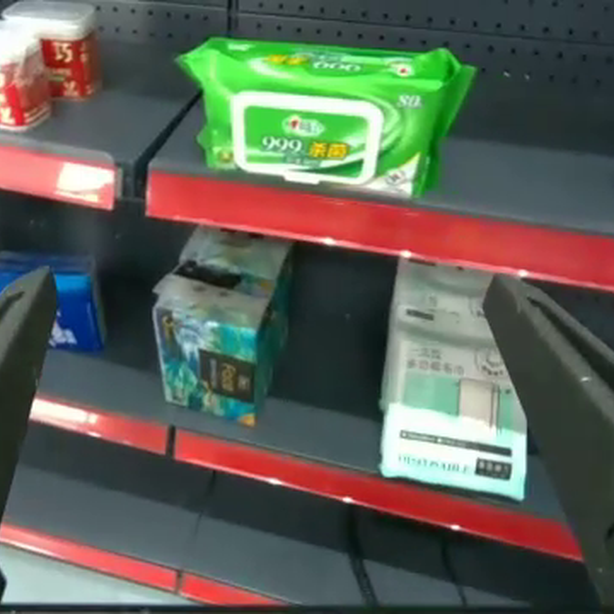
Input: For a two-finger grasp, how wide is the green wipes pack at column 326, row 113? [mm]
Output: Roughly 106 millimetres
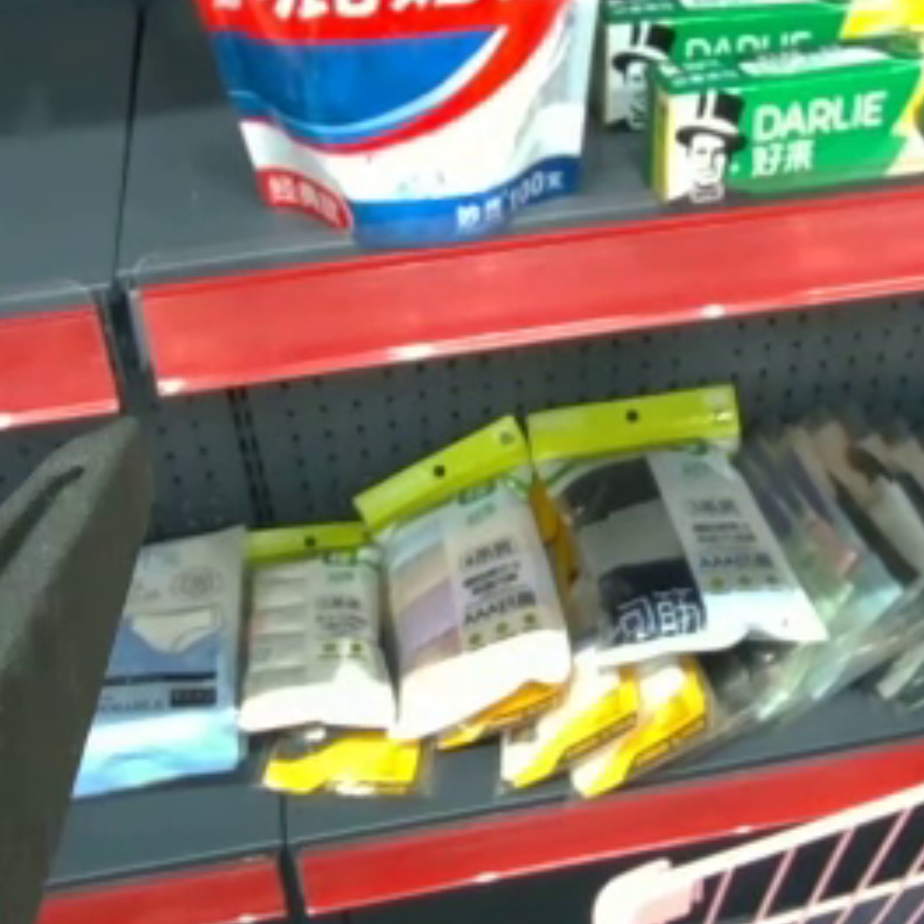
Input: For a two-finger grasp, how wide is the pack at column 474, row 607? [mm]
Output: Roughly 117 millimetres
